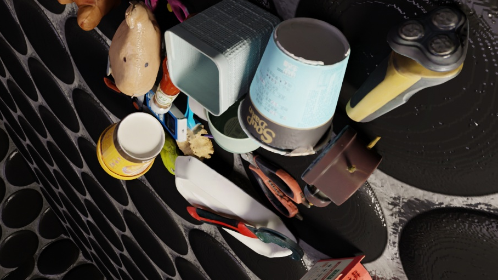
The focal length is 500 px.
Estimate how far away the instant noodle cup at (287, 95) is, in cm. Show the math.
Edges: (310, 18), (275, 153)
Real size ≈ 14.9 cm
Size in the image = √((310 − 275)² + (153 − 18)²) = 139 px
Depth = focal length × real size ÷ size in the image = 500 × 14.9 ÷ 139 = 53.6 cm
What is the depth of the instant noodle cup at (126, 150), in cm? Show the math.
Edges: (96, 145), (163, 145)
Real size ≈ 12.9 cm
Size in the image = 163 − 96 = 67 px
Depth = focal length × real size ÷ size in the image = 500 × 12.9 ÷ 67 = 96.3 cm
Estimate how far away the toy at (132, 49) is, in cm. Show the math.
Edges: (145, 4), (122, 93)
Real size ≈ 13.8 cm
Size in the image = √((145 − 122)² + (93 − 4)²) = 92 px
Depth = focal length × real size ÷ size in the image = 500 × 13.8 ÷ 92 = 75.0 cm
